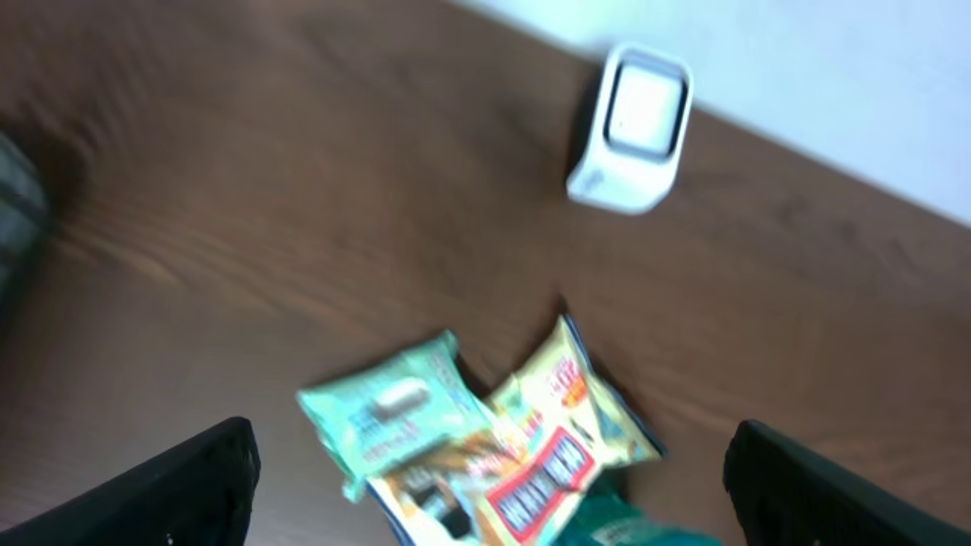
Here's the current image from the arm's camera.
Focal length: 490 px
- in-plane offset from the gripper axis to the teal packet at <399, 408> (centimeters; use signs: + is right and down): -6.5, 17.5
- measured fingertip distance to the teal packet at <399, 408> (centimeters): 28.0
